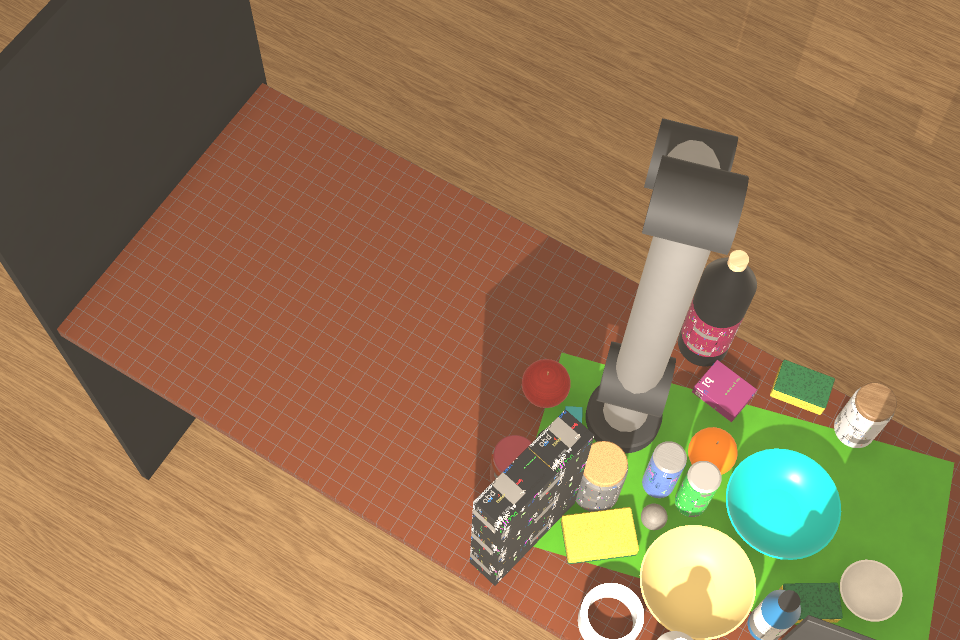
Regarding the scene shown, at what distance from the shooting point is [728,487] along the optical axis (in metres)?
2.09

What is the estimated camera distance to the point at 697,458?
6.908 feet

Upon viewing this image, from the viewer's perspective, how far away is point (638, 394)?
6.544ft

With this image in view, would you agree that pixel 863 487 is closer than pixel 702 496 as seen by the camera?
No

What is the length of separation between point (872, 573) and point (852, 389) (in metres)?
1.07

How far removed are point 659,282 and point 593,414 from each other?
0.53 metres

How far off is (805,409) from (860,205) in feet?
4.14

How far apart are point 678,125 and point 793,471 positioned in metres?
0.70

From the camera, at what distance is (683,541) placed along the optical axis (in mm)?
2072

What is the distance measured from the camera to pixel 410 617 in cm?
283.1

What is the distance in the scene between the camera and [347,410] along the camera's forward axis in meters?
2.19

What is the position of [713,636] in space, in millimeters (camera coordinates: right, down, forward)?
(357, 484, 1982)

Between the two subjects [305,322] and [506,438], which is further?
[305,322]

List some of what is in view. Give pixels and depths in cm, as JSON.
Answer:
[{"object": "bottle", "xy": [774, 615], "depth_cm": 192.3}, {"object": "jar", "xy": [602, 477], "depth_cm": 199.8}]

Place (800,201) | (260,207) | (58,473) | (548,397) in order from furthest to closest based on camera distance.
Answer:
(800,201), (58,473), (260,207), (548,397)

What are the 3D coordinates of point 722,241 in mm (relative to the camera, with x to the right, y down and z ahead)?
(283, -92, 1512)

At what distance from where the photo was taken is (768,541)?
209.7 cm

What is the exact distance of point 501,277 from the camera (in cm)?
230.3
